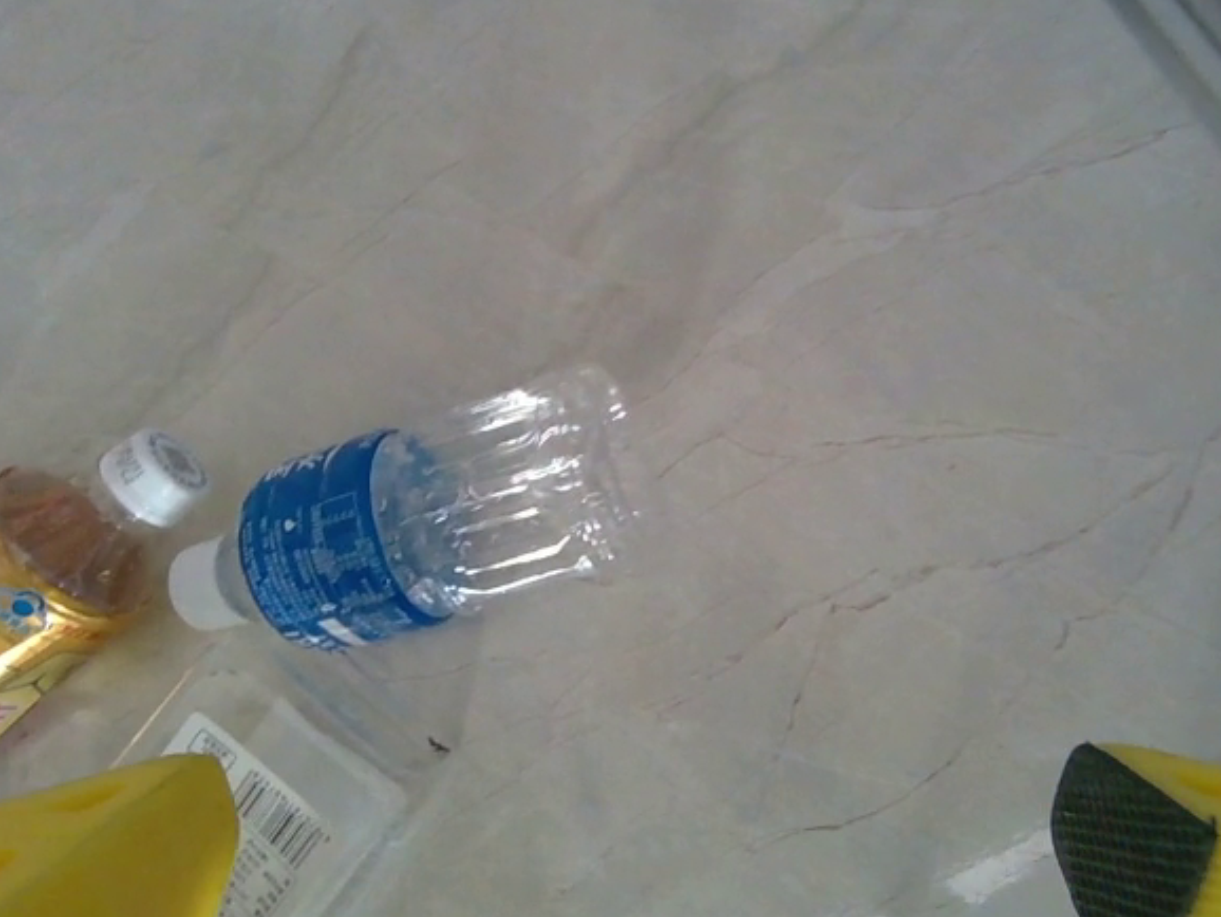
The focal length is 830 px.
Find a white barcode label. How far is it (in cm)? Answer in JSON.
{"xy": [286, 831], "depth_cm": 27.1}
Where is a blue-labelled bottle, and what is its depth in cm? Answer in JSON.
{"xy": [370, 539], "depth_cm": 23.6}
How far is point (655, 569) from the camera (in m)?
0.288
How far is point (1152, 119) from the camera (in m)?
0.287
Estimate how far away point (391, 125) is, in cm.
32.0
